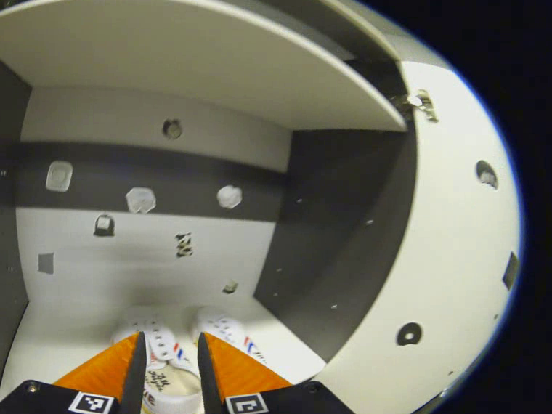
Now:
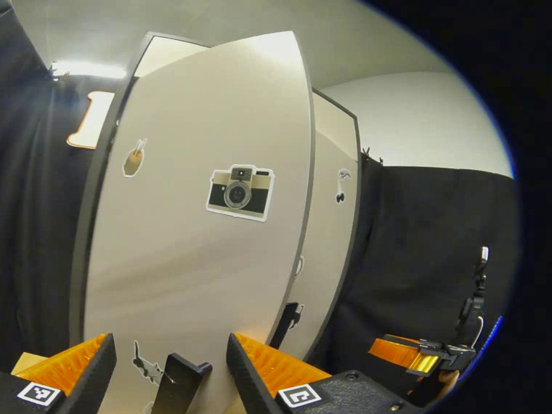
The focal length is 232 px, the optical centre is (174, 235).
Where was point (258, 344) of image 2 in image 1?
moved
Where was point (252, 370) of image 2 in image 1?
on the gripper
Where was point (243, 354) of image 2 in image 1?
on the gripper
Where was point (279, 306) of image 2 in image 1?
moved
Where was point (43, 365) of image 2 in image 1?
on the gripper
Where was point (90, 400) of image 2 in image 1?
on the gripper
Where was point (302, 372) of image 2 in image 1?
on the gripper
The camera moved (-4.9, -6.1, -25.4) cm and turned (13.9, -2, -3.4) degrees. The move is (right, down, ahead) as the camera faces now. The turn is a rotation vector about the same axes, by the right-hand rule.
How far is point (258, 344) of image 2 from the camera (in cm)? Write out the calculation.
Match in image 1: it moved, so can't triangulate
Depth ≈ 11.9 cm
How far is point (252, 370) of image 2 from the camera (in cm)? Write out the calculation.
Match in image 1: it moves with the camera, so can't triangulate
Depth ≈ 9.3 cm
